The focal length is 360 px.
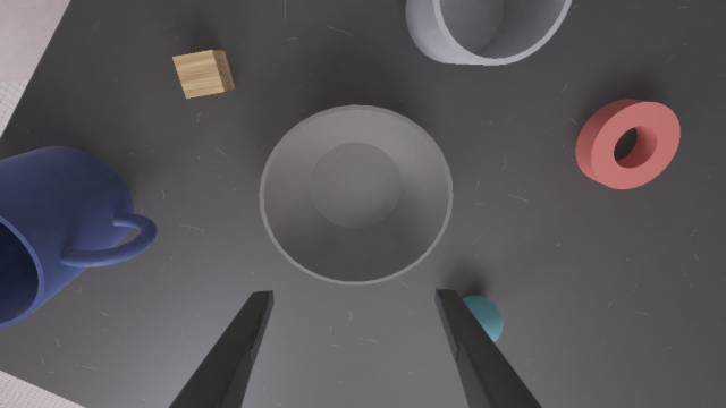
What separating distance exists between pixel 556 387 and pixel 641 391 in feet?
0.33

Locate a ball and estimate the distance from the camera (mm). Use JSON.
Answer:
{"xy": [486, 314], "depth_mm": 295}

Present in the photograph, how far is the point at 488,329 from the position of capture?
29.2 cm

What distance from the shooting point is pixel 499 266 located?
31.9 centimetres

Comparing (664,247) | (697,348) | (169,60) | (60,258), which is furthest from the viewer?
(697,348)

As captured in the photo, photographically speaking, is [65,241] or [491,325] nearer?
[65,241]

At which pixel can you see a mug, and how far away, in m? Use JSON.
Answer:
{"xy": [58, 223], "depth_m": 0.208}

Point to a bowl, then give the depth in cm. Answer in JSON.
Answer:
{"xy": [356, 195], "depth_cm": 28.1}

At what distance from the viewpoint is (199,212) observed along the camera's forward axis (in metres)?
0.28

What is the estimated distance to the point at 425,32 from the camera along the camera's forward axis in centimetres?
20.0

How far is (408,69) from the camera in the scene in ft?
0.83

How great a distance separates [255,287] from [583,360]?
0.34m

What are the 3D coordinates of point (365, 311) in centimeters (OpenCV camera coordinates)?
(0.3, 9.9, 32.9)

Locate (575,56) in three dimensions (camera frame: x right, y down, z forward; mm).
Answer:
(152, -106, 254)

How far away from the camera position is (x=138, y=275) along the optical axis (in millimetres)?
303

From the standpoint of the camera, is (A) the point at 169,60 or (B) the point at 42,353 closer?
(A) the point at 169,60

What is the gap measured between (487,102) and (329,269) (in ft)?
0.56

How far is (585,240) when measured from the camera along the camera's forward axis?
0.31 m

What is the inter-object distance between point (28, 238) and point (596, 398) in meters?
0.52

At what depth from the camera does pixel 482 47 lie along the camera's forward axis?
24.5 centimetres

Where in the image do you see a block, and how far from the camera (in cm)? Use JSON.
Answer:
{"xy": [203, 73], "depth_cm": 22.3}
